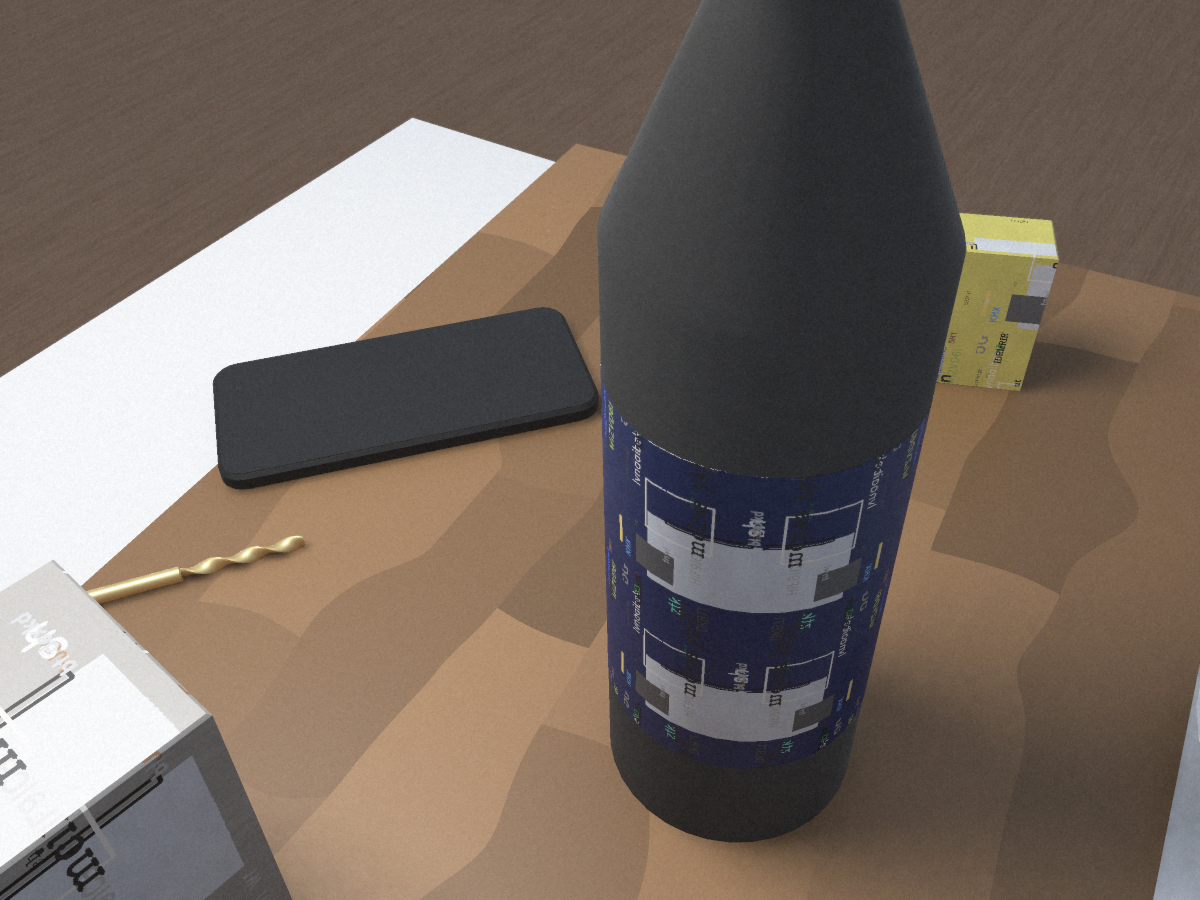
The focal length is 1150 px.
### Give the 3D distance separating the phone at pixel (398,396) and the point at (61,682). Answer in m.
0.25

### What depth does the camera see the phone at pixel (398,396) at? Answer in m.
0.48

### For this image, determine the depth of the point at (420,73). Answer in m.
2.43

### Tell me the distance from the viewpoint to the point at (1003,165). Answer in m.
2.10

